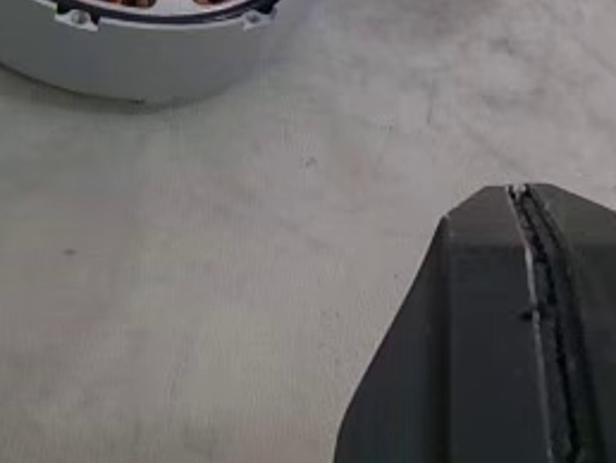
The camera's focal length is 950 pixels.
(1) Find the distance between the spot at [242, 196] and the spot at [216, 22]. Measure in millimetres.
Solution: 37 millimeters
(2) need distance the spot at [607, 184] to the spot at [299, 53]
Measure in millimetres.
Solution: It's about 86 millimeters.
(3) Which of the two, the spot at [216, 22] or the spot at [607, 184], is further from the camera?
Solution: The spot at [607, 184], I'd say.
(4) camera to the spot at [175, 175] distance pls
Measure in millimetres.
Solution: Looks like 200 millimeters.
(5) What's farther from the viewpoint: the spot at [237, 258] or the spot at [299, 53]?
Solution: The spot at [299, 53] is further away.
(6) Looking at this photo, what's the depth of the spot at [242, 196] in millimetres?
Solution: Close to 202 millimeters.
